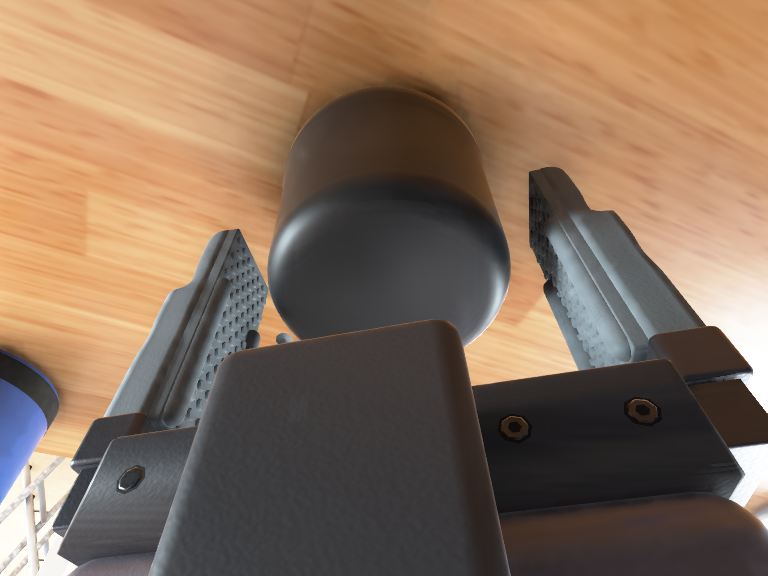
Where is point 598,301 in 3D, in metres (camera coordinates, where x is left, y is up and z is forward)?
(-0.045, -0.003, 0.096)

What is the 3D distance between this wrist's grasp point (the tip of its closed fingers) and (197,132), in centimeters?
7.6

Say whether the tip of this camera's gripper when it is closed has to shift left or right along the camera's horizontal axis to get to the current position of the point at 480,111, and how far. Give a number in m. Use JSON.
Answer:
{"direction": "right", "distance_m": 0.032}

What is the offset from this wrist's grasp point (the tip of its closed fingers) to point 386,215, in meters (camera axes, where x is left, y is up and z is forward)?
(0.000, -0.001, -0.048)

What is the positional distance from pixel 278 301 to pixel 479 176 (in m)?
0.067

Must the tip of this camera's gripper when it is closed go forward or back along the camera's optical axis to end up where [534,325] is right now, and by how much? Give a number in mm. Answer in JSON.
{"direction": "forward", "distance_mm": 69}

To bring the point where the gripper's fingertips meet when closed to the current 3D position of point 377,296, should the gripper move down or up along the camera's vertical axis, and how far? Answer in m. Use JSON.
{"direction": "down", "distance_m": 0.020}

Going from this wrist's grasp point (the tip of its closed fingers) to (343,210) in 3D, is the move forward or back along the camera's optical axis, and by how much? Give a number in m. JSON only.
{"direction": "back", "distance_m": 0.048}

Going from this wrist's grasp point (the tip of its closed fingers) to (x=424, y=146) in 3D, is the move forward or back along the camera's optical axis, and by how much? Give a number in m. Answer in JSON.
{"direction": "back", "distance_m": 0.034}

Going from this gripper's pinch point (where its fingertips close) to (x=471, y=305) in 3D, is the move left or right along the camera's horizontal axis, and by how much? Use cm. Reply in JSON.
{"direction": "right", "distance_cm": 2.3}

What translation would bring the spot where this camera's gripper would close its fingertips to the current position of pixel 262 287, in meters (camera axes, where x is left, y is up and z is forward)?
(0.044, -0.018, 0.007)

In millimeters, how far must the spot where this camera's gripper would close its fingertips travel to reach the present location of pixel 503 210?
56

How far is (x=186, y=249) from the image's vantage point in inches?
7.60

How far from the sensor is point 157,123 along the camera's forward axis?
159mm

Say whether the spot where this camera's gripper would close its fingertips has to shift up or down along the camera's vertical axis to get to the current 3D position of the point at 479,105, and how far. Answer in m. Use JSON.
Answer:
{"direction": "up", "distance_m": 0.045}

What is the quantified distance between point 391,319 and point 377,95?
0.072 m

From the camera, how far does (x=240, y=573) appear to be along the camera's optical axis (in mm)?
38

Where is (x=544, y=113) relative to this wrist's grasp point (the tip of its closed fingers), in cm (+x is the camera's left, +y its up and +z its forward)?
(-5.5, 4.3, 0.3)

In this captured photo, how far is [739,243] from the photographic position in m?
0.198

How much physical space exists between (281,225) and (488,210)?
5.3cm
